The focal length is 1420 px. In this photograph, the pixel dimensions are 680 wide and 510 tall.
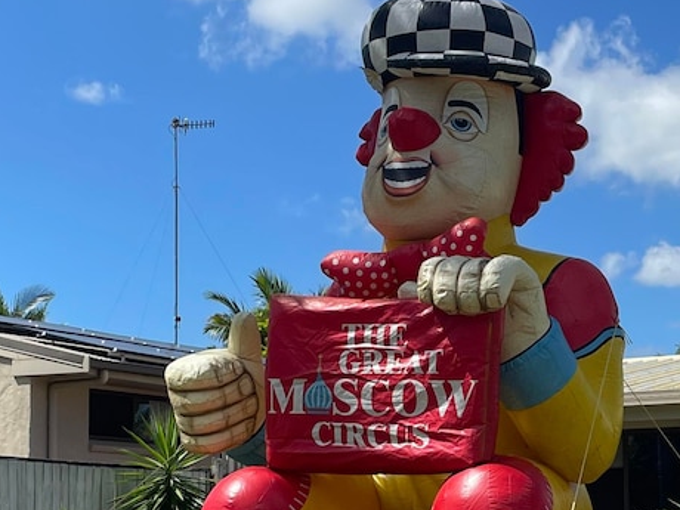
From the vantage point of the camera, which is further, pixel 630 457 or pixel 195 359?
pixel 630 457

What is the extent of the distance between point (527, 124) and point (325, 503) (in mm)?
1661

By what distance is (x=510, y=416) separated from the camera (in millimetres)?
5139

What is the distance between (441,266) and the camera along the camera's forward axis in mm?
4884

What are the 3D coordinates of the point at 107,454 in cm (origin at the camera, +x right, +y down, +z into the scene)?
(-240, 207, 1490)

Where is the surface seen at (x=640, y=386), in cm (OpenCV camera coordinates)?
(266, 116, 1243)

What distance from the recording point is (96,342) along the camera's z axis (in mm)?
16312

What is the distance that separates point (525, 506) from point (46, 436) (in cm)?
1026

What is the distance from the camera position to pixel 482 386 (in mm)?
4832

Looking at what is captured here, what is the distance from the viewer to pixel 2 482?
38.1 ft

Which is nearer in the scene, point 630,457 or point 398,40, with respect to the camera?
point 398,40

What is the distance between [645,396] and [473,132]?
7.05m

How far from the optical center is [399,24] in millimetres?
5408

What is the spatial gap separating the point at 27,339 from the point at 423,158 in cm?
1004

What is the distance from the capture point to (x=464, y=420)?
484 centimetres

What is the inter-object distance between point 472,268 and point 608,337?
777 mm

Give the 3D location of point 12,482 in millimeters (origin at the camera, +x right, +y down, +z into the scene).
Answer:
(-2647, 1847, 11715)

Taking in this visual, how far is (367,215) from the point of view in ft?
18.1

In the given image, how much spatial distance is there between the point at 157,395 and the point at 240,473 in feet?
34.3

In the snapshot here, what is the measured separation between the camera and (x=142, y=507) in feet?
40.8
